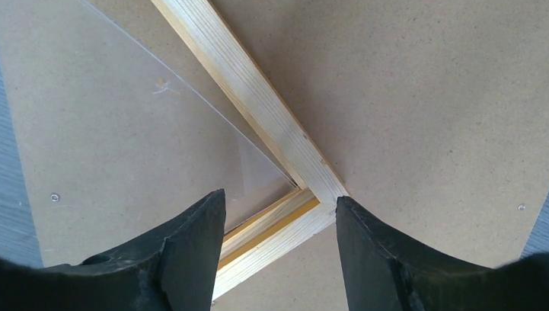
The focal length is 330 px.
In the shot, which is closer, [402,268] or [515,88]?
[402,268]

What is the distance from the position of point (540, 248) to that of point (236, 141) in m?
0.222

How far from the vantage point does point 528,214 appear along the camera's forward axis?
208mm

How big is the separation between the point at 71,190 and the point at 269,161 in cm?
11.1

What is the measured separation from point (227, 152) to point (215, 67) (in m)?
0.051

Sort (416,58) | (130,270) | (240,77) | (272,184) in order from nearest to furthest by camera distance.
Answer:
(130,270), (240,77), (416,58), (272,184)

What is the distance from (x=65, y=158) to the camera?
0.177m

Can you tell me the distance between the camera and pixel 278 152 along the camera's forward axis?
0.166 meters

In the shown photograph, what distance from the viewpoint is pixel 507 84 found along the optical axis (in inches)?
6.94

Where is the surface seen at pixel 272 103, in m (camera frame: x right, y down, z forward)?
(-0.001, -0.024, 0.153)

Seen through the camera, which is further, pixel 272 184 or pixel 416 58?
pixel 272 184

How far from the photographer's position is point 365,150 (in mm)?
186

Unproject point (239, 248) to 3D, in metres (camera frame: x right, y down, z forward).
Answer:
(-0.020, 0.052, 0.184)

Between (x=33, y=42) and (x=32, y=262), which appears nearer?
(x=33, y=42)

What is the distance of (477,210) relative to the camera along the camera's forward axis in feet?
0.670

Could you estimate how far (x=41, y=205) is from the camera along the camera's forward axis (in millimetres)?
185

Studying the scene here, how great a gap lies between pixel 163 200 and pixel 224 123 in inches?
2.27

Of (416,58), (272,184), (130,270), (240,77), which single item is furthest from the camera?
(272,184)

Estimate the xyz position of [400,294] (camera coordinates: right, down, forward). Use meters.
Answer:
(0.025, 0.028, 0.064)

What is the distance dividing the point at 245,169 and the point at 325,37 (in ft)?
0.266

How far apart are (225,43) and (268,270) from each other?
14.2 cm

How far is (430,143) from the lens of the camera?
0.186 m

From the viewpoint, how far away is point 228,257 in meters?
0.189
